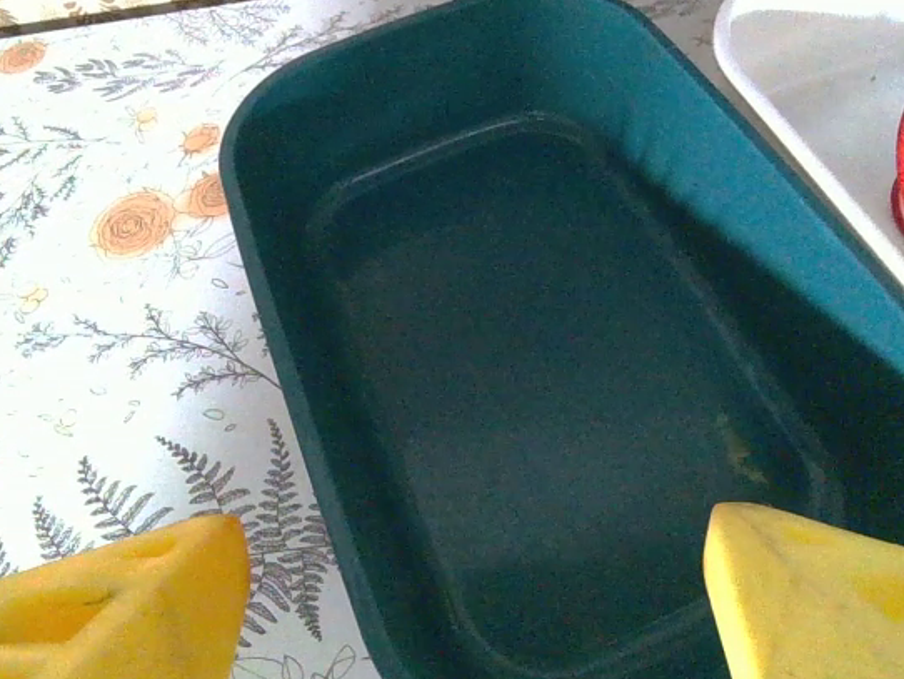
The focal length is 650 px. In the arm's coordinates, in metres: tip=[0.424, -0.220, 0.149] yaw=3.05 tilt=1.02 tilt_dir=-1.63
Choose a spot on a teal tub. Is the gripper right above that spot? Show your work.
Teal tub: pixel (557, 404)
Where the gripper would land: (497, 633)
Error right in the image: about 0.024 m
Error up in the image: about 0.073 m
Image right, in the arm's axes = (cos(yaw), sin(yaw)) = (cos(3.05), sin(3.05)) = (-0.996, 0.091)
Image up, in the arm's axes = (-sin(yaw), cos(yaw)) = (-0.091, -0.996)
Move = error right * image right + error up * image up = 0.024 * (-0.996, 0.091) + 0.073 * (-0.091, -0.996) = (-0.031, -0.071) m
New position = tip + move = (0.424, -0.220) + (-0.031, -0.071) = (0.393, -0.291) m
Length of the move = sqrt((-0.031)^2 + (-0.071)^2) = 0.077 m
Lined up (within 0.02 m)? 0.077 >= 0.02, so no
